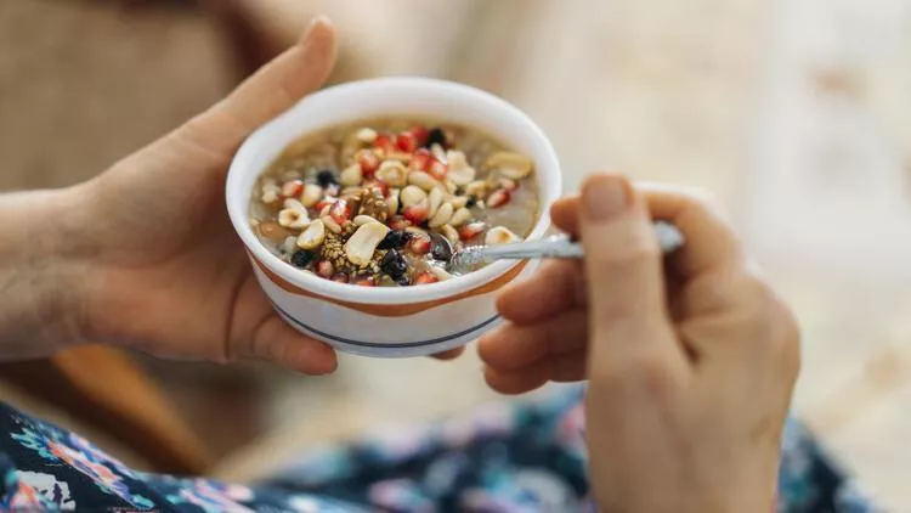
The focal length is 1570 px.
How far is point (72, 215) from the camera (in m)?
0.625
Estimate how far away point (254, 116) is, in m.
0.621
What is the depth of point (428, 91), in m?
0.639
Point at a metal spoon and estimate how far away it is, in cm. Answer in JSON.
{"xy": [531, 248], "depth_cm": 51.5}
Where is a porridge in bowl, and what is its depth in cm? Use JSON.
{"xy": [391, 199], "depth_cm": 58.6}
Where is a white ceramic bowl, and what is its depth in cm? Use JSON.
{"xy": [388, 305], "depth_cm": 54.1}
